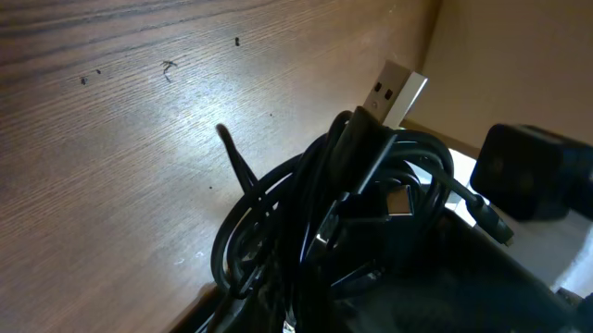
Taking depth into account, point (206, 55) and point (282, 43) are 9 cm apart.
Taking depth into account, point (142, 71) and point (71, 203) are 10 cm apart.
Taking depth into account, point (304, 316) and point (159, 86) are 20 cm apart.
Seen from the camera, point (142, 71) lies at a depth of 20 cm.
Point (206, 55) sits 23 cm from the camera.
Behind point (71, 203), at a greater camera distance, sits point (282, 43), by 10 cm.
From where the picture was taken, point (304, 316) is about 6 cm away.
